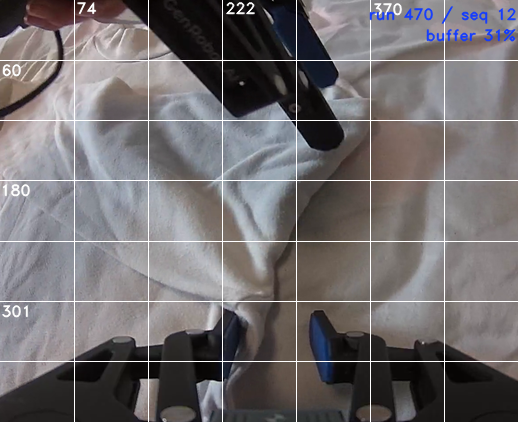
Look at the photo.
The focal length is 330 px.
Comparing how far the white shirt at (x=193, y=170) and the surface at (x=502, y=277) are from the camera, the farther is the white shirt at (x=193, y=170).
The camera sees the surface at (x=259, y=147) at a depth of 20.9 cm.
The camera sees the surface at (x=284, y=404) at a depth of 14.3 cm.
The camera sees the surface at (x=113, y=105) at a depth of 25.0 cm.
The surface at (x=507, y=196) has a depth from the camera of 17.2 cm.
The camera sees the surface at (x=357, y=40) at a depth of 26.0 cm.
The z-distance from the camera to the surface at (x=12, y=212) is 22.9 cm.
